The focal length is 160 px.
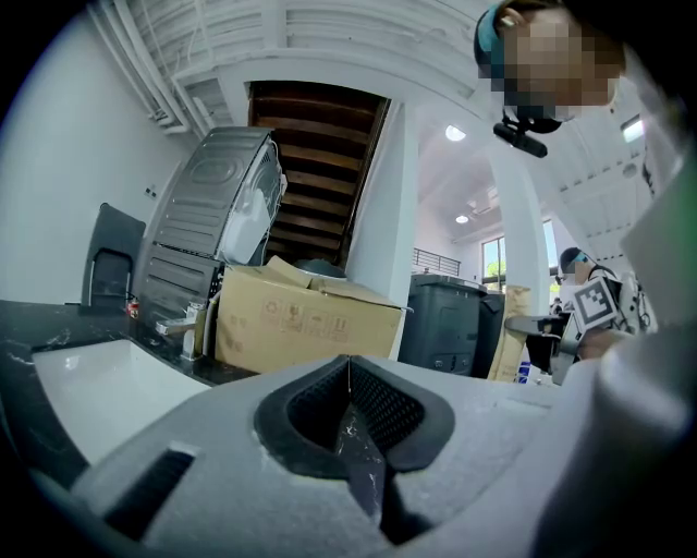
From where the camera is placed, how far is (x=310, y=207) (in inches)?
74.48

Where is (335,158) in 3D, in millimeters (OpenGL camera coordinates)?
(-137, 1199, -1505)

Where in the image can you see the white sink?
[93, 383]

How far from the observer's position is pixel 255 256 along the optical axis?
0.97m

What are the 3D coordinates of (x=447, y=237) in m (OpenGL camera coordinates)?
(2.950, 1.108, -4.477)

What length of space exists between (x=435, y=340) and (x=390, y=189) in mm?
963

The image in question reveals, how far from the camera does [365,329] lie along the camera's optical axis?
41.9cm

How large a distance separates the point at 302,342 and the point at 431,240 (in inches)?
193.13

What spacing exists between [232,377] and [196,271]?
1.899ft

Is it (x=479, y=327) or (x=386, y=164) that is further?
(x=386, y=164)

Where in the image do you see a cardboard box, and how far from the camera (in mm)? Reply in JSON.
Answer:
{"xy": [300, 322], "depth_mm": 402}

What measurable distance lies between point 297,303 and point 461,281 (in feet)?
2.83

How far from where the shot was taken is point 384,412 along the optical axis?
6.4 centimetres

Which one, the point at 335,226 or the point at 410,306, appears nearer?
the point at 410,306

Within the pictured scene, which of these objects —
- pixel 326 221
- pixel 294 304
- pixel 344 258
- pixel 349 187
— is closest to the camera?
pixel 294 304

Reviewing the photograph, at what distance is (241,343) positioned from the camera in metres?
0.40

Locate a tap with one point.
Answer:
[184,327]

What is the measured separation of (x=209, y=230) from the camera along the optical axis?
64.6cm

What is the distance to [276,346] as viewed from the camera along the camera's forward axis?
15.71 inches

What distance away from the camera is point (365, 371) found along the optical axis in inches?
3.26
